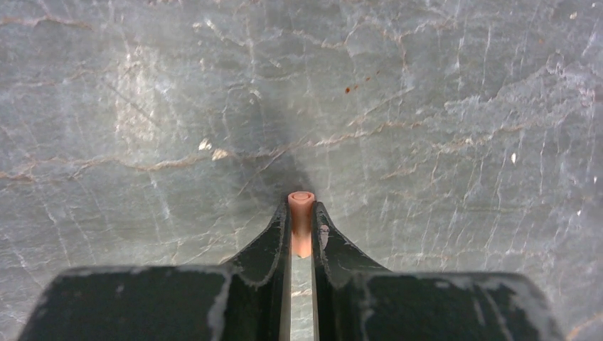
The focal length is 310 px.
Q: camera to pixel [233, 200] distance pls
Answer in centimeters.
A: 14.4 centimeters, roughly.
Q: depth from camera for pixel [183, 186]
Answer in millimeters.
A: Approximately 136 millimeters.
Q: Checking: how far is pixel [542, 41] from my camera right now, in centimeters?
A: It's 15.2 centimeters away.
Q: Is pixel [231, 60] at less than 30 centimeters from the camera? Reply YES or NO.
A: YES
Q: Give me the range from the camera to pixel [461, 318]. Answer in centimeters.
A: About 3.1 centimeters from the camera.
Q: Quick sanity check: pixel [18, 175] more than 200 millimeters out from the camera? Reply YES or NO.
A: NO
